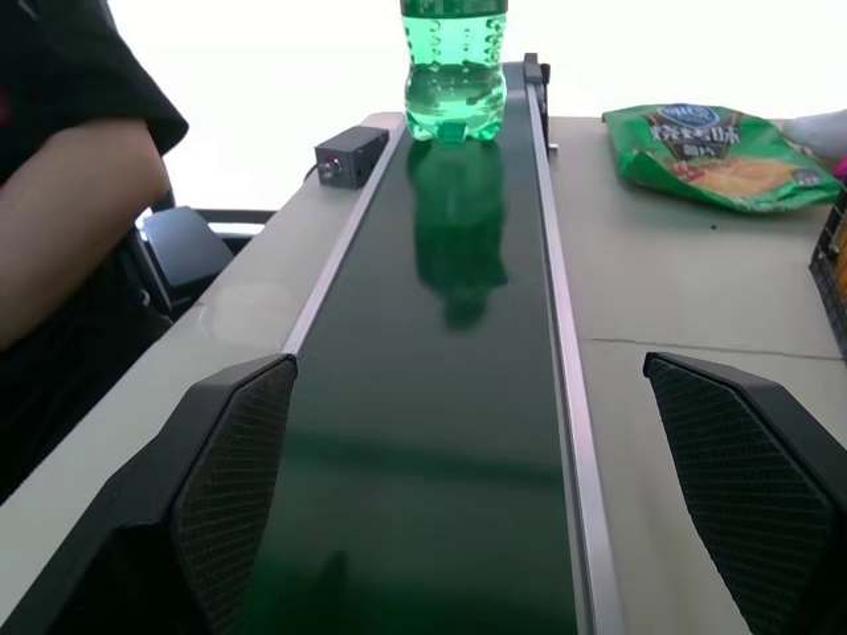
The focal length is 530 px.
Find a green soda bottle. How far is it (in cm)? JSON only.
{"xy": [459, 66], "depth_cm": 30.0}
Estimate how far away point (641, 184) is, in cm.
39.0
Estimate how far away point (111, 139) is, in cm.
39.9
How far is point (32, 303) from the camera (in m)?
0.380
